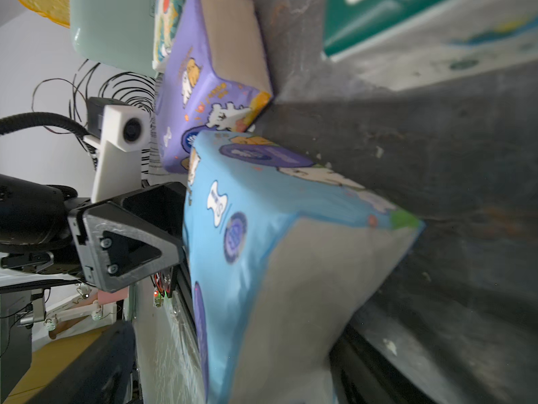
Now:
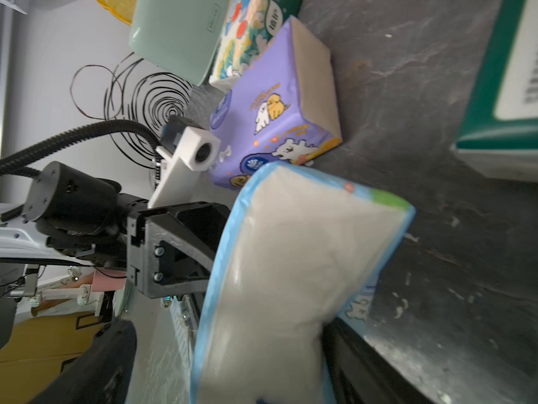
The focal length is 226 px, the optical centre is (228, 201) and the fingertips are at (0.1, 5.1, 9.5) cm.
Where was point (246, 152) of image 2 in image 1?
[182, 129]
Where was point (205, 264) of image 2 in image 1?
[152, 243]
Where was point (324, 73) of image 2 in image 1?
[246, 26]
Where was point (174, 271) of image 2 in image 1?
[132, 261]
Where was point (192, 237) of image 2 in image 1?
[137, 220]
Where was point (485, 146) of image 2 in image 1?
[350, 43]
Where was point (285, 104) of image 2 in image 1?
[199, 67]
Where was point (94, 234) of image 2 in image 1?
[44, 242]
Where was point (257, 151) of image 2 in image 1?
[190, 126]
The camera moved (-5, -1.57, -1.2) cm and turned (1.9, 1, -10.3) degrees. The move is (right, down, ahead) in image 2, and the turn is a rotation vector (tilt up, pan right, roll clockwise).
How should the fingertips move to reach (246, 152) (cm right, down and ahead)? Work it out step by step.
In image 1: (182, 129)
Lens distortion: small
Without the rotation = (182, 129) rotated by (-1.9, -1, 10.3) degrees = (191, 130)
Shift in x = 191 - 246 = -55 px
Pixels from centre = 191 - 228 = -37 px
Depth = (focal length · move right - pixels from centre · move ahead) / shift = (226 · (-5) - (-37) · (-1.2)) / (-55) = (-1130 - 44.4) / (-55) = -1174.4 / (-55) = 21.4 cm
Right of the camera ≈ 1.7 cm
Down from the camera ≈ -4.3 cm
From the fingertips = (right, down, depth) - fingertips = (1.7, -4.3, 21.4) - (0.1, 5.1, 9.5) = (1.6, -9.4, 11.9) cm
Between the fingers? no
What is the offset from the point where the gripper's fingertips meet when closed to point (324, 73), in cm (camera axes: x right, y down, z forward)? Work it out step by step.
In image 1: (246, 26)
Lens distortion: small
Without the rotation = (246, 26) rotated by (-1.9, -1, 10.3) degrees = (271, 44)
Shift in x = 271 - 324 = -53 px
Pixels from centre = 271 - 228 = 43 px
Depth = (focal length · move right - pixels from centre · move ahead) / shift = (226 · (-5) - 43 · (-1.2)) / (-53) = (-1130 - (-51.6)) / (-53) = -1078.4 / (-53) = 20.3 cm
Right of the camera ≈ 8.6 cm
Down from the camera ≈ -10.7 cm
From the fingertips = (right, down, depth) - fingertips = (8.6, -10.7, 20.3) - (0.1, 5.1, 9.5) = (8.5, -15.8, 10.8) cm
Between the fingers? no
